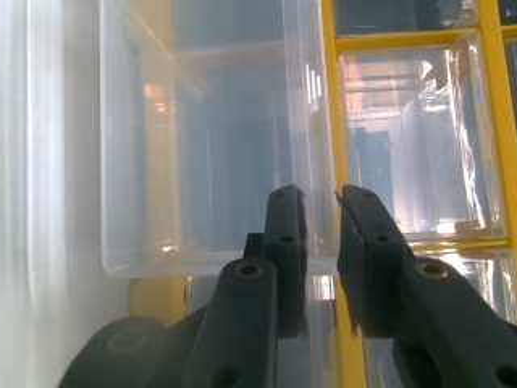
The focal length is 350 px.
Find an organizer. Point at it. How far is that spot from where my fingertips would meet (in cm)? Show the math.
Where the fingertips would meet: pixel (317, 220), depth ≈ 11.2 cm
Organizer: pixel (417, 123), depth ≈ 20.5 cm
Ahead = object depth - fingertip depth = 20.5 - 11.2 = 9.3 cm
Right of the fingertips ≈ 6.6 cm
Down from the fingertips ≈ -5.0 cm
Distance = √(ahead² + right² + down²) = √(9.3² + 6.6² + (-5.0)²) = 12.5 cm
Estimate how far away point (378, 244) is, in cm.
7.3
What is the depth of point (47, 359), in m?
0.123
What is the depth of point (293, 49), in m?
0.094
